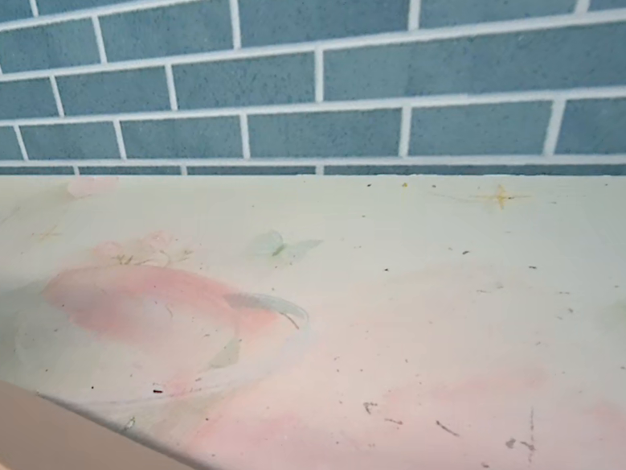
Measured from the camera, the spot at pixel x=192, y=306 is 13 inches away.
The estimated depth of the spot at pixel x=198, y=430 from the camera is 9 inches.
Relative to the camera, the spot at pixel x=68, y=112 sits at a depth of 20 inches.
